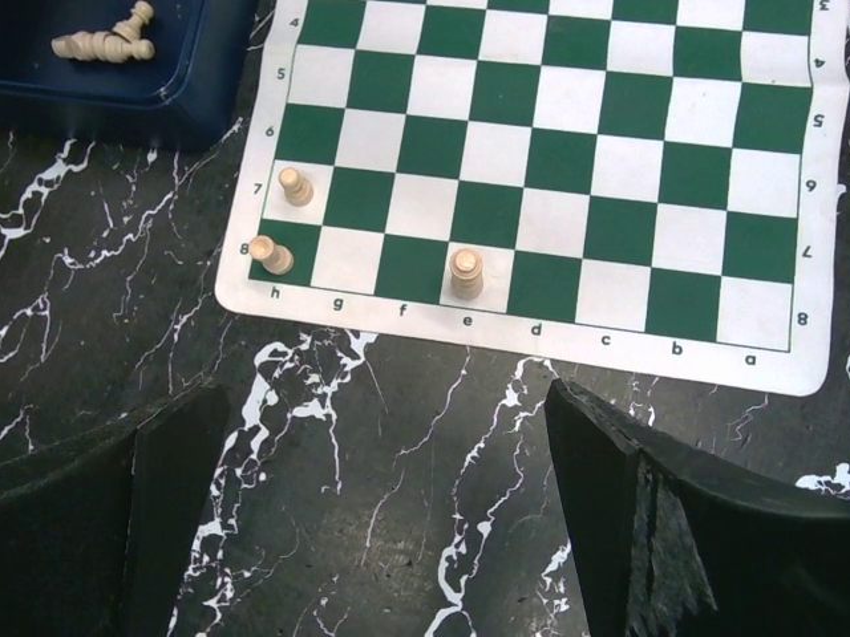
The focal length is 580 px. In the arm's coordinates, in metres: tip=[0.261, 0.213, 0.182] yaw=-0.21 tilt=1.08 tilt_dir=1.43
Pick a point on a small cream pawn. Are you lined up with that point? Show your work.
Small cream pawn: pixel (272, 255)
Where the gripper would land if it went straight down: (433, 417)
Error right in the image ≈ -0.081 m
Error up in the image ≈ 0.085 m
Image right, in the arm's axes = (cos(yaw), sin(yaw)) = (cos(-0.21), sin(-0.21)) = (0.978, -0.208)
Image up, in the arm's axes = (-sin(yaw), cos(yaw)) = (0.208, 0.978)
Move = error right · image right + error up · image up = -0.081 · (0.978, -0.208) + 0.085 · (0.208, 0.978) = (-0.062, 0.100) m
Goal = tip + move = (0.261, 0.213) + (-0.062, 0.100) = (0.199, 0.313) m
Distance to move = √((-0.062)² + 0.100²) = 0.118 m
Lined up (within 0.02 m)? 0.118 ≥ 0.02, so no
